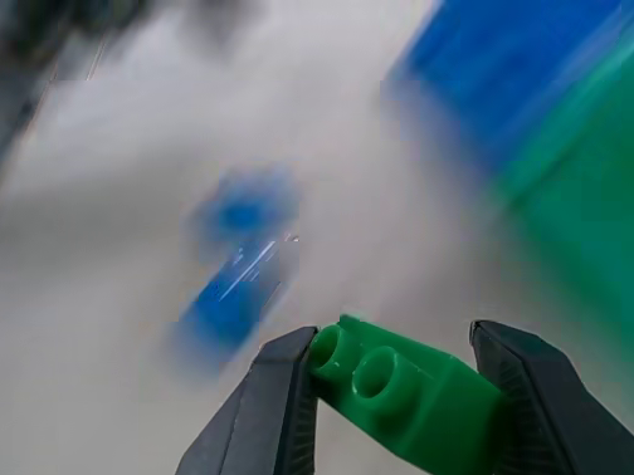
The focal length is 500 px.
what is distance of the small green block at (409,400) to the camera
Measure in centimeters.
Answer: Somewhere near 7.3 centimeters.
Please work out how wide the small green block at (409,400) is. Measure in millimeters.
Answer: Close to 17 millimeters.
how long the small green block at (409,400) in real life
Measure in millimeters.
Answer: About 37 millimeters.
